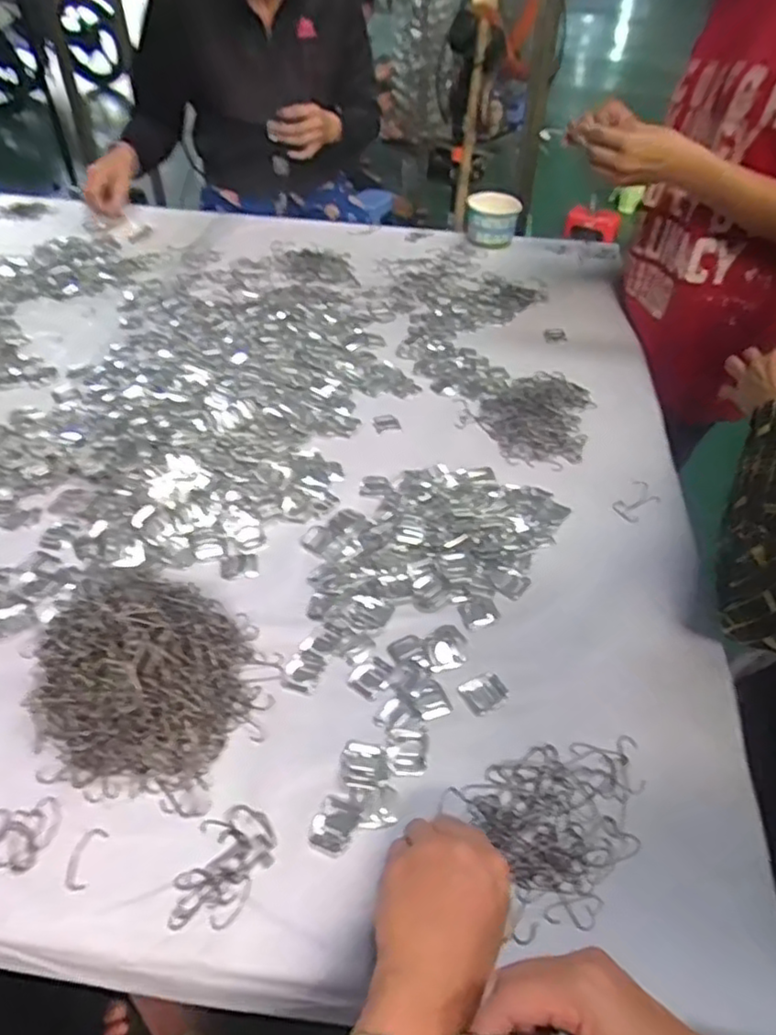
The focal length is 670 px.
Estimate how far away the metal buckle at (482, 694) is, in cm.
57.1
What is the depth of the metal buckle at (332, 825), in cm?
48.0
